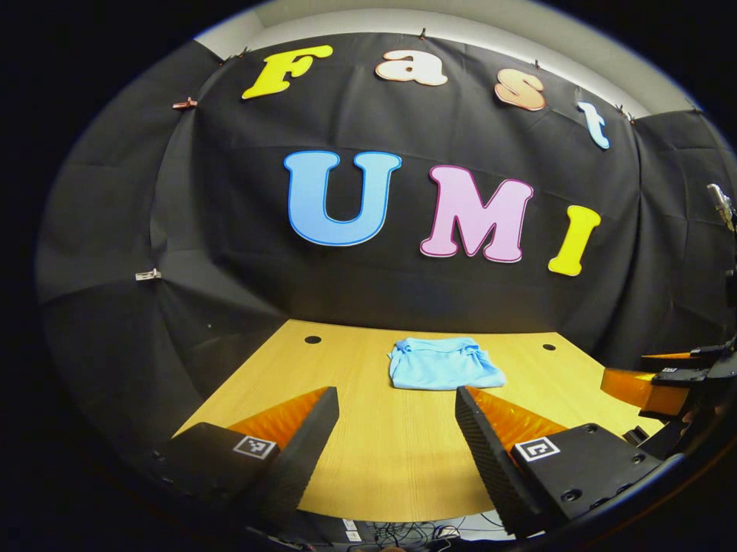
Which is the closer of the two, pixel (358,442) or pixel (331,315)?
pixel (358,442)

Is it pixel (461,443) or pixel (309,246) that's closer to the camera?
pixel (461,443)

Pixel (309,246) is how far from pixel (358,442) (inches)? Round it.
23

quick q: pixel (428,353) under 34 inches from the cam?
yep

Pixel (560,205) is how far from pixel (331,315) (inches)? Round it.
35

